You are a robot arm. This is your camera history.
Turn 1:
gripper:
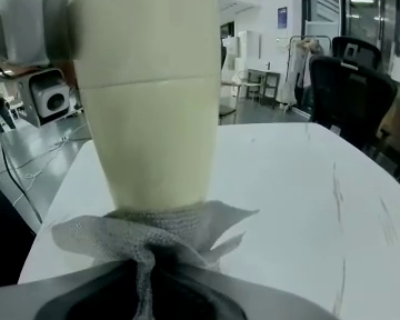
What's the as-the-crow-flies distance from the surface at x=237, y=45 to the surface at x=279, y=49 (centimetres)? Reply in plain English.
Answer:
A straight line from the surface at x=237, y=45 to the surface at x=279, y=49 would be 121.8 centimetres long.
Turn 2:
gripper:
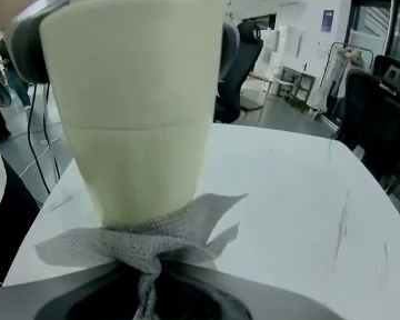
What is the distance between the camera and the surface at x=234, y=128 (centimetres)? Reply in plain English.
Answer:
The surface at x=234, y=128 has a depth from the camera of 41.5 centimetres.
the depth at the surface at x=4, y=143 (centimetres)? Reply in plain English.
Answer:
The surface at x=4, y=143 appears at a camera distance of 126.6 centimetres.
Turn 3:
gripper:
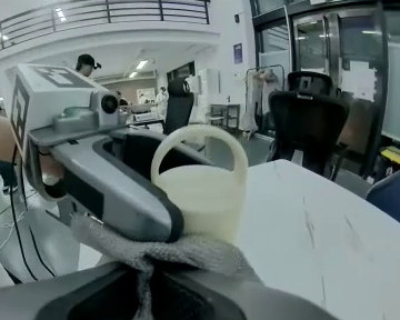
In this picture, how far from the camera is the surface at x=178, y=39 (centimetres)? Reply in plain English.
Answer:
The distance between the lens and the surface at x=178, y=39 is 372.5 centimetres.
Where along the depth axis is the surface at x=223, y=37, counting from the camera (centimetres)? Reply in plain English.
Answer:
Measured from the camera, the surface at x=223, y=37 is 392.1 centimetres away.
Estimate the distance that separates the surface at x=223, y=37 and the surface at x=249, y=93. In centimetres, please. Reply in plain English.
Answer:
The surface at x=223, y=37 and the surface at x=249, y=93 are 167.6 centimetres apart.
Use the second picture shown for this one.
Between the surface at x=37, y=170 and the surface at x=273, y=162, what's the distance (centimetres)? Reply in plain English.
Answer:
Going straight from the surface at x=37, y=170 to the surface at x=273, y=162 covers 182.5 centimetres.
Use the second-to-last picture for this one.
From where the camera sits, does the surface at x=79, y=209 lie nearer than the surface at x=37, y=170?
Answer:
Yep.
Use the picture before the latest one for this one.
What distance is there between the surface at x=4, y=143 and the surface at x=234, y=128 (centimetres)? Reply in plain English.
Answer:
The surface at x=234, y=128 lies at a distance from the surface at x=4, y=143 of about 275.5 centimetres.
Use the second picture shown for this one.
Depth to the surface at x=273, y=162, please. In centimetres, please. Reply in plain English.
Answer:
Relative to the camera, the surface at x=273, y=162 sits at a depth of 33.3 centimetres.
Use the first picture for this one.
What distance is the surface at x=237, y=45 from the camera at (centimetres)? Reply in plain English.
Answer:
The surface at x=237, y=45 has a depth from the camera of 416.1 centimetres.
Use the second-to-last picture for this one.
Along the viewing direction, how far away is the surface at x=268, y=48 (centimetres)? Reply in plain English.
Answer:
Looking through the camera, the surface at x=268, y=48 is about 404.9 centimetres away.
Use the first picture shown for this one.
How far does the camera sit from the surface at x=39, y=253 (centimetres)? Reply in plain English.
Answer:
The camera's distance to the surface at x=39, y=253 comes out to 10.9 centimetres.
